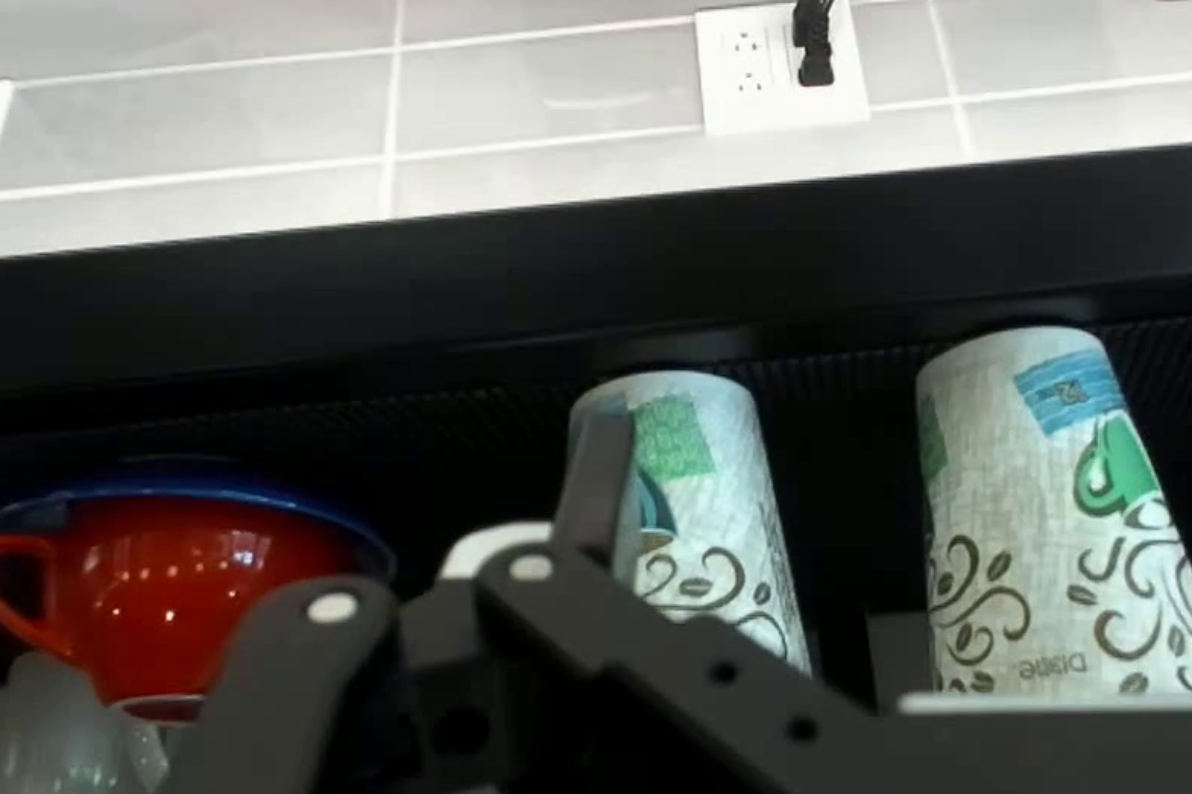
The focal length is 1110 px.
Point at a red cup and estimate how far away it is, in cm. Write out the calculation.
Pixel: (161, 563)
Opposite edges: (155, 719), (163, 496)
Size in pixels = √((163 − 155)² + (719 − 496)²) = 223 px
True size ≈ 7.3 cm
Depth = focal length × true size ÷ size in pixels = 1110 × 7.3 ÷ 223 = 36.3 cm
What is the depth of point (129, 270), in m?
0.335
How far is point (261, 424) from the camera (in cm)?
34.1
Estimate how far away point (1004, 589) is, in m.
0.292
